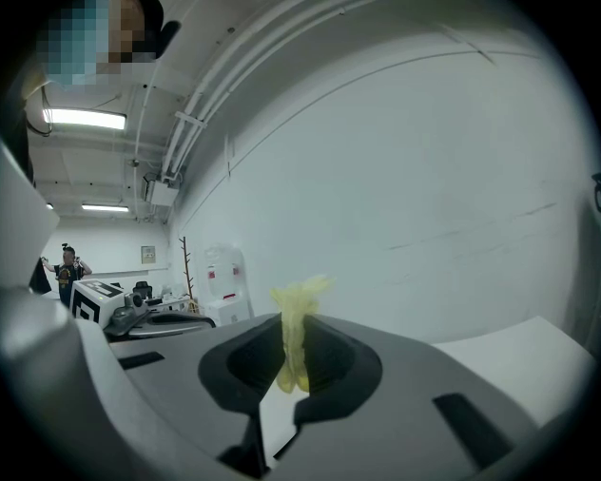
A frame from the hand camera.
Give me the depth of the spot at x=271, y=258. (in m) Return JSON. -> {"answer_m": 1.033}
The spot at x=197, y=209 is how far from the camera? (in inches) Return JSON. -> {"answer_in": 78.5}
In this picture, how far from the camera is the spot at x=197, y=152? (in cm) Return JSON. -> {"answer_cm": 217.5}
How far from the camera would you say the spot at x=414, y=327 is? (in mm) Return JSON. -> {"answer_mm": 512}
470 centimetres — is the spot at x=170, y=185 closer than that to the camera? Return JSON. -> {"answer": true}
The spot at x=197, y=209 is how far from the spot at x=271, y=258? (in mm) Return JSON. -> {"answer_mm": 1849}
